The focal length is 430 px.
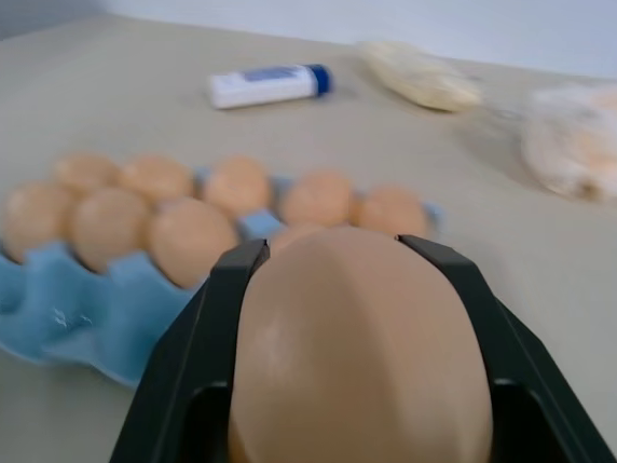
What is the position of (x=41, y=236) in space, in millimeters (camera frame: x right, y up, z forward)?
(-141, -3, 222)

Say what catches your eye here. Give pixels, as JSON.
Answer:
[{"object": "egg", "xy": [359, 369]}]

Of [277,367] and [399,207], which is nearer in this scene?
[277,367]

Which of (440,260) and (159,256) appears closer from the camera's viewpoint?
(440,260)

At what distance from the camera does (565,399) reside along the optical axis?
0.198 ft

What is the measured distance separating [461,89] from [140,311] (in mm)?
382

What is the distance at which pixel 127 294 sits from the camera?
19.6cm

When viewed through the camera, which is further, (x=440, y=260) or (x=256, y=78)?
(x=256, y=78)

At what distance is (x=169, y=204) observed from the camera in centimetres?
21.9

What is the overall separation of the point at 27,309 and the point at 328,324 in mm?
192

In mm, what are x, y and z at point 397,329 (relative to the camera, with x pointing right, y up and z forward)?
(13, -14, 61)

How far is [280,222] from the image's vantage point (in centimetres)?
23.3

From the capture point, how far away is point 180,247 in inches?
8.10

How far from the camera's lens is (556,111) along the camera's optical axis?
0.329m

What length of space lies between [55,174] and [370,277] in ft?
0.836

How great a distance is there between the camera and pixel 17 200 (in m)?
0.231

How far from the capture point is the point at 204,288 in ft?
0.243

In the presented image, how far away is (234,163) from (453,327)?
21.1 centimetres
